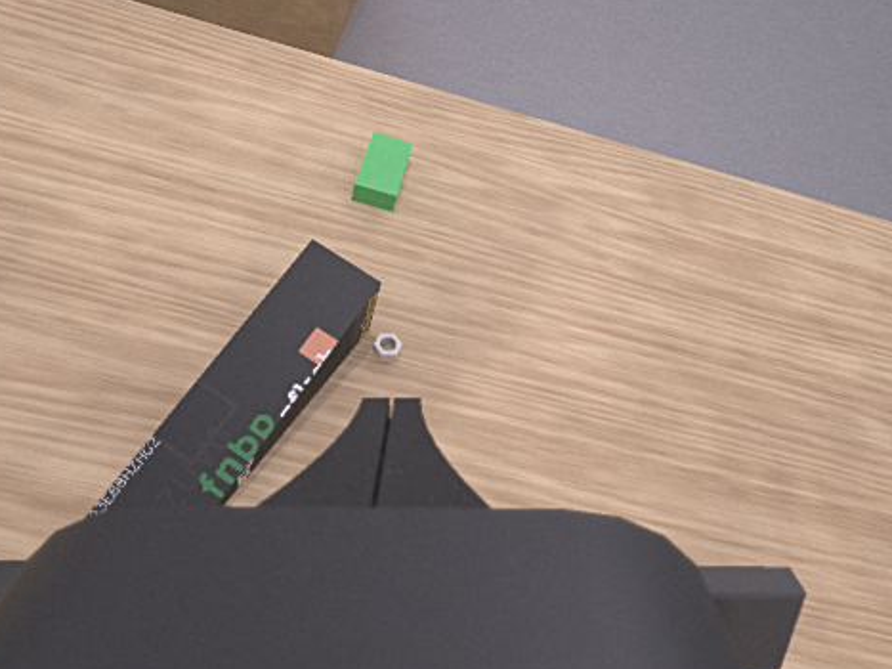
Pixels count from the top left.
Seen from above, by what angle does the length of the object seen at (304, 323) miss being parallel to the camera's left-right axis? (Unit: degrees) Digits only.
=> 60
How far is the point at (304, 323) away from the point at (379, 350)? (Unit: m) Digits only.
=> 0.047
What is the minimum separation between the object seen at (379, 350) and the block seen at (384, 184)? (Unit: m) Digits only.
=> 0.092
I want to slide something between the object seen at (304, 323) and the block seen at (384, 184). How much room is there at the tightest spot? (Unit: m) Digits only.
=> 0.074
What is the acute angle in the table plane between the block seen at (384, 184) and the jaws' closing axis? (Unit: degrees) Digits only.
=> 80
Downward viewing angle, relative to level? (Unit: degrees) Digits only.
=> 55
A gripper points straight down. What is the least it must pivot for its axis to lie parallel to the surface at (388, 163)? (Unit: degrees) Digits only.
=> 90
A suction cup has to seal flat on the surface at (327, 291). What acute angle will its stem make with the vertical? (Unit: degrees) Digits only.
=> 16
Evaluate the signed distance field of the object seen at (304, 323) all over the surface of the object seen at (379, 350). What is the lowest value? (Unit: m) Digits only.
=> 0.007
